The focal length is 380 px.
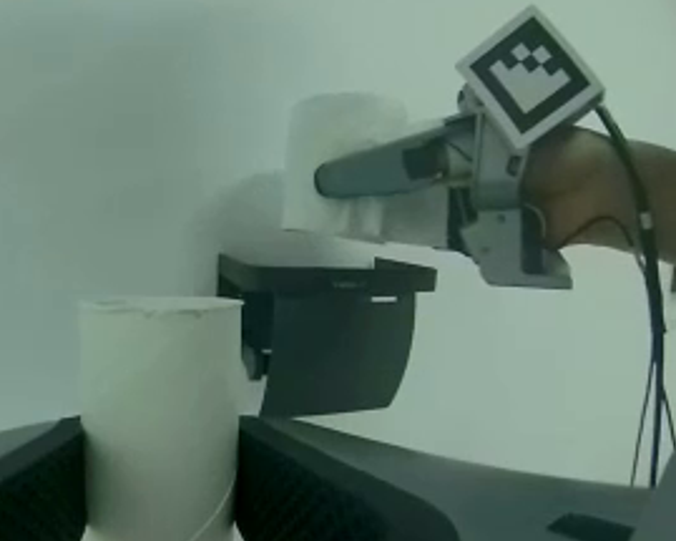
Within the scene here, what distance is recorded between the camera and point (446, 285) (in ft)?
1.684

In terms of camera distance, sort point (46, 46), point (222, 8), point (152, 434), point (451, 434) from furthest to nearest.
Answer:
point (451, 434) → point (222, 8) → point (46, 46) → point (152, 434)

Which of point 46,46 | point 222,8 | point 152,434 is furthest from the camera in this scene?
point 222,8

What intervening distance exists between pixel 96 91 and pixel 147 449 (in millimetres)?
344

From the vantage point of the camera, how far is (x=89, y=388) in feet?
0.238

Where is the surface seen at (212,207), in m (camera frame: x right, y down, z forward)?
(-0.116, -0.061, 0.350)

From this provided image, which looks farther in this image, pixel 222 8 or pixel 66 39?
pixel 222 8

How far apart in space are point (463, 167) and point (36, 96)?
0.359 metres

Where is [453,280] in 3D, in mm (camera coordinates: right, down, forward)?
(146, 13, 519)

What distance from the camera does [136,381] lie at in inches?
2.80

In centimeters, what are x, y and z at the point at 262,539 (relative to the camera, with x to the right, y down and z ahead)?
(-1.2, 6.5, 8.2)

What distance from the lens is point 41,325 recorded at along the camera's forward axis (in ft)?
0.901

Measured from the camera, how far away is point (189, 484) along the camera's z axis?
3.09 inches

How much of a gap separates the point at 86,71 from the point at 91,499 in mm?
363

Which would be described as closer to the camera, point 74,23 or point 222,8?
point 74,23

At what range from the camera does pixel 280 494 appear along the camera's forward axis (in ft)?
0.253

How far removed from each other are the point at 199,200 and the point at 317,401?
0.213 metres

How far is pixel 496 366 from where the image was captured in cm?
58.4

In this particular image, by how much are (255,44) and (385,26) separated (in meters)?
0.177

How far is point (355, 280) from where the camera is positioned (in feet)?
1.082

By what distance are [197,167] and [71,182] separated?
123 millimetres

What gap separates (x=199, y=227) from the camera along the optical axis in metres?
0.345

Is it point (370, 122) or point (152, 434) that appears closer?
point (152, 434)
